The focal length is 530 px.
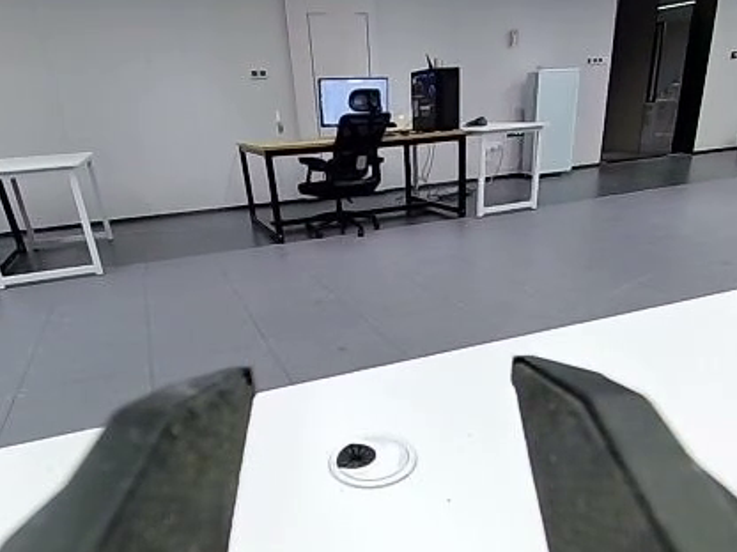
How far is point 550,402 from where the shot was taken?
80 millimetres

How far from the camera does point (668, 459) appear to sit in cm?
6.2

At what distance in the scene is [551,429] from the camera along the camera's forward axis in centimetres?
8.0

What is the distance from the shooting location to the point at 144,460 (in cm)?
6.0

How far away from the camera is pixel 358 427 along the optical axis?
39.3 centimetres

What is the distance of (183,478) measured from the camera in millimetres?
67

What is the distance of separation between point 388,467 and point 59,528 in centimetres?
31.4

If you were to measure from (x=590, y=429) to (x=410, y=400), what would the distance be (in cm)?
37.1

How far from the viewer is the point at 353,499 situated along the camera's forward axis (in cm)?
31.8

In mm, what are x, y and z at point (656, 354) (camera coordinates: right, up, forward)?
(258, -72, 488)

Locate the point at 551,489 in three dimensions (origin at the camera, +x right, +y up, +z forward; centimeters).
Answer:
(2.8, -3.3, 8.0)

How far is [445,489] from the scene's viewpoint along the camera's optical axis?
1.078 ft

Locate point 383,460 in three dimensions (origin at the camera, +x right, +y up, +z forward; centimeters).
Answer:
(1.1, -12.6, 35.2)

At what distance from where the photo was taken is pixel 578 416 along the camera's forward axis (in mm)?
71

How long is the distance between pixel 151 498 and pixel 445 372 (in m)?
0.434
